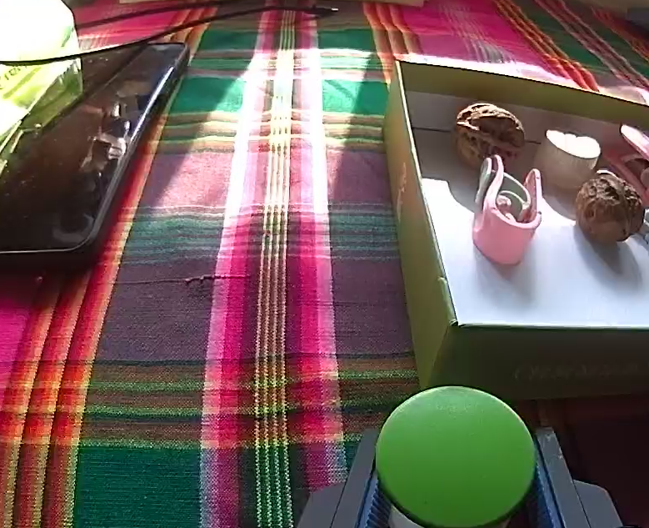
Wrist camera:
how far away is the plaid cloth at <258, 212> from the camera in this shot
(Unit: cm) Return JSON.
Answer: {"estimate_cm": 19.3}
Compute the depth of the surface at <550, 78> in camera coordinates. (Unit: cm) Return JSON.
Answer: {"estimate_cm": 30.1}
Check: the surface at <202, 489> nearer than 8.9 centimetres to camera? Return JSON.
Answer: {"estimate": false}
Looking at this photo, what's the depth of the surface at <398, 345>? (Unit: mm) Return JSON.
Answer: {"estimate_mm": 152}
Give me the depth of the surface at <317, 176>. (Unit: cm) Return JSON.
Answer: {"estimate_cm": 20.8}
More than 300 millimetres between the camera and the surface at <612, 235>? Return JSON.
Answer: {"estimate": false}
